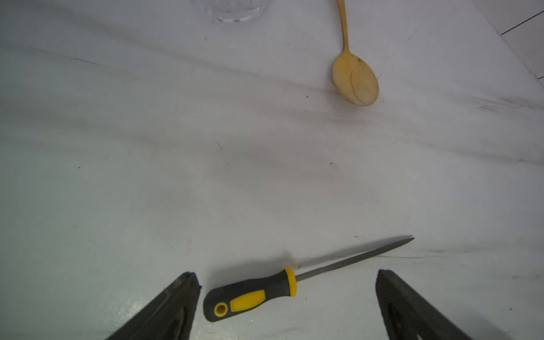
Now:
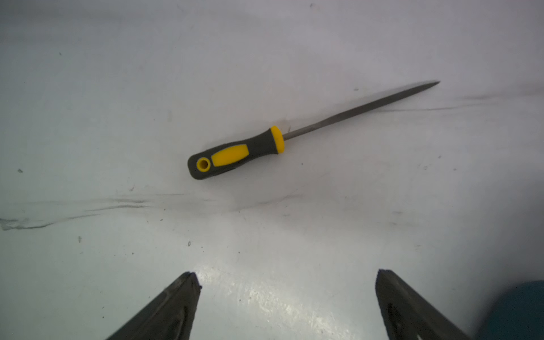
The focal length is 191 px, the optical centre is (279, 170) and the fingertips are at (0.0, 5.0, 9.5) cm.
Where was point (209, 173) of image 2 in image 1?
[224, 317]
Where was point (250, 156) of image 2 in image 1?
[265, 300]
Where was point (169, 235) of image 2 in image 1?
out of view
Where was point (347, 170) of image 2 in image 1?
[341, 306]
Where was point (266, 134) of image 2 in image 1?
[281, 276]
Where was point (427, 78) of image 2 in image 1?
[407, 232]
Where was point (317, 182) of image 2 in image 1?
[317, 316]
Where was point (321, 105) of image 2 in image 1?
[327, 248]
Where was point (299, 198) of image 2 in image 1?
[300, 331]
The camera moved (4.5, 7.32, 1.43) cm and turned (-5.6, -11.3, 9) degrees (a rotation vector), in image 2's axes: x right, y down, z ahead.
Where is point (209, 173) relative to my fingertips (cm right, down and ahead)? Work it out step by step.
Same point in image 1: (224, 317)
Lens distortion: small
With the camera's turn undone = (224, 317) rotated by (5.6, 11.3, -9) degrees = (285, 290)
Shift in y = 290 - 173 = 117 px
Pixels from centre = 290 - 170 = 120 px
Depth = (focal length * move down - pixels from centre * move ahead) / shift = (191 * 7.32 - 120 * 1.43) / 117 = (1398.12 - 171.6) / 117 = 1226.52 / 117 = 10.5 cm
Right of the camera = (x - centre x) * depth / focal length = (209 - 279) * 10.5 / 191 = -3.8 cm
Down from the camera = (y - centre y) * depth / focal length = (173 - 170) * 10.5 / 191 = 0.2 cm
From the fingertips = (right, down, depth) - fingertips = (-3.8, 0.2, 10.5) - (0.0, 5.0, 9.5) = (-3.8, -4.8, 1.0) cm
Would the fingertips close on that exact spot? no
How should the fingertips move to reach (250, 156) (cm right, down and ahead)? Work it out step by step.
Same point in image 1: (265, 300)
Lens distortion: small, but non-square pixels can throw off triangulation
Estimated depth ≈ 11.4 cm
Right of the camera = (x - centre x) * depth / focal length = (250 - 279) * 11.4 / 191 = -1.7 cm
Down from the camera = (y - centre y) * depth / focal length = (156 - 170) * 11.4 / 191 = -0.8 cm
From the fingertips = (right, down, depth) - fingertips = (-1.7, -0.8, 11.4) - (0.0, 5.0, 9.5) = (-1.7, -5.8, 1.9) cm
Would the fingertips close on that exact spot? no
